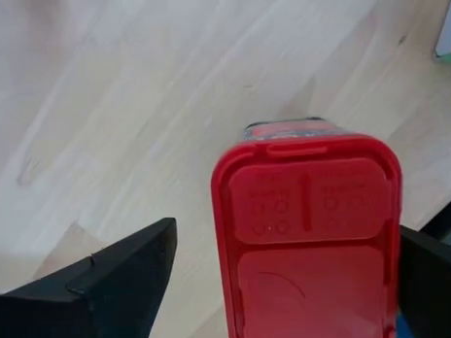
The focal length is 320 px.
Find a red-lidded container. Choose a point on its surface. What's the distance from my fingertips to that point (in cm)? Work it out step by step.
Where the fingertips would meet: pixel (275, 232), depth ≈ 11.0 cm
Red-lidded container: pixel (306, 247), depth ≈ 8.0 cm
Forward = object depth - fingertip depth = 8.0 - 11.0 = -3.0 cm
Right of the fingertips ≈ 0.5 cm
Down from the fingertips ≈ -0.1 cm
Total distance = √(forward² + right² + down²) = √((-3.0)² + 0.5² + (-0.1)²) = 3.0 cm
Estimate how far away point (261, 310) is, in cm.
8.6
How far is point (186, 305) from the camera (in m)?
0.181
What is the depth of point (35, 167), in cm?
16.5
